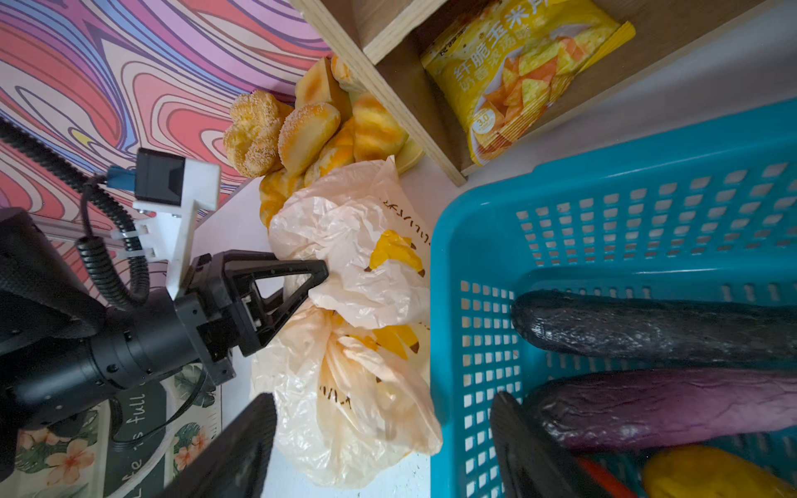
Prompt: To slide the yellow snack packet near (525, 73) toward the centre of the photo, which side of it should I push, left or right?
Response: right

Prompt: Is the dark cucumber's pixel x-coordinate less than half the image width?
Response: no

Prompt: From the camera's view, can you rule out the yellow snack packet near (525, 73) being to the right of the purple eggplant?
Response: yes

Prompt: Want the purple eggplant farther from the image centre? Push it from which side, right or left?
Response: left

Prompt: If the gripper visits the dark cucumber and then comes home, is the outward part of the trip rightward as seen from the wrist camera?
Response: yes

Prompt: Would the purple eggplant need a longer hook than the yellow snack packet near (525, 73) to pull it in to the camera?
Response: no

